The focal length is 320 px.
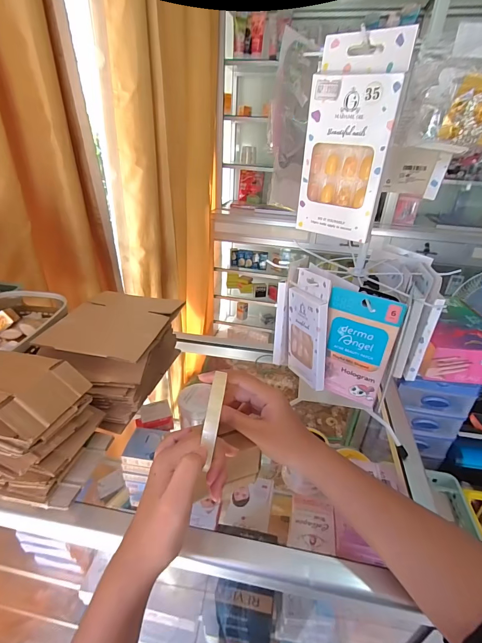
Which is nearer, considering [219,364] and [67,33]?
[67,33]

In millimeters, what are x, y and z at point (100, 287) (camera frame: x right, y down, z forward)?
(-411, -100, 946)

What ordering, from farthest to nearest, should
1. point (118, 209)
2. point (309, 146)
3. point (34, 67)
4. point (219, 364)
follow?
point (219, 364) > point (118, 209) > point (34, 67) > point (309, 146)

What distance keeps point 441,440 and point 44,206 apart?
1.016 meters

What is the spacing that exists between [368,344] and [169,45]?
1.267 m

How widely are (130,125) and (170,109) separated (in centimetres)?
28.3

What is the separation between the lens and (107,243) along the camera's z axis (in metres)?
0.897

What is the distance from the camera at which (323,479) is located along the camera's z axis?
1.100 feet

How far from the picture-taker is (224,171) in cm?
192.8

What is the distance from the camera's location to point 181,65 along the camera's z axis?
117.1 centimetres

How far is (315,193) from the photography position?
0.293 meters

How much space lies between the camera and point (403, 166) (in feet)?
1.246

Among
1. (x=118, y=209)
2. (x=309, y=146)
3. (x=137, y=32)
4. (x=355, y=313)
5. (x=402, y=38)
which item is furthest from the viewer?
(x=118, y=209)

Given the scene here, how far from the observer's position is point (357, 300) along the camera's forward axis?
1.165 ft

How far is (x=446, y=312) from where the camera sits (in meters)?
0.615

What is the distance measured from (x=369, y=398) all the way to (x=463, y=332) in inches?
11.06

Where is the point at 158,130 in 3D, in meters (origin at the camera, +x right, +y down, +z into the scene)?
(-0.270, -0.625, 1.054)

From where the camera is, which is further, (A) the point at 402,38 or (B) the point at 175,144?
(B) the point at 175,144

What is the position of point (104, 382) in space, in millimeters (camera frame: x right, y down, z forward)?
(-190, 85, 450)

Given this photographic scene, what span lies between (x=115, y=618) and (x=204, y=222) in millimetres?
1516

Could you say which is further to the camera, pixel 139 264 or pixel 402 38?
pixel 139 264

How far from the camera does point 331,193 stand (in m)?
0.285

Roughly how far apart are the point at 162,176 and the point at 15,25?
560 mm
